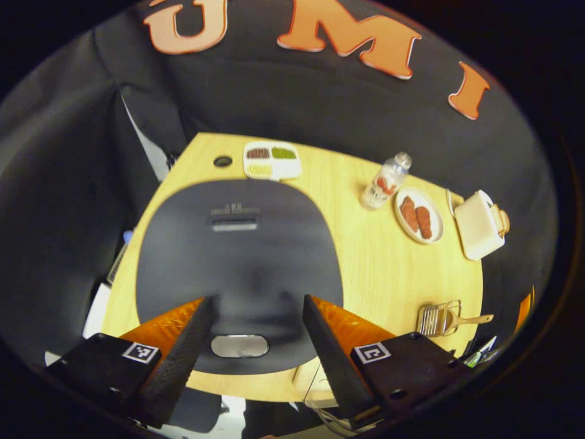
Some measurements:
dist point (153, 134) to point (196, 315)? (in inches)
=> 38.9
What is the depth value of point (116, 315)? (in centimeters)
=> 24.4
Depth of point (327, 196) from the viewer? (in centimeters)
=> 51.2
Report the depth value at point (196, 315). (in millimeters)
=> 112
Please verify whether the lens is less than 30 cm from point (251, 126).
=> No
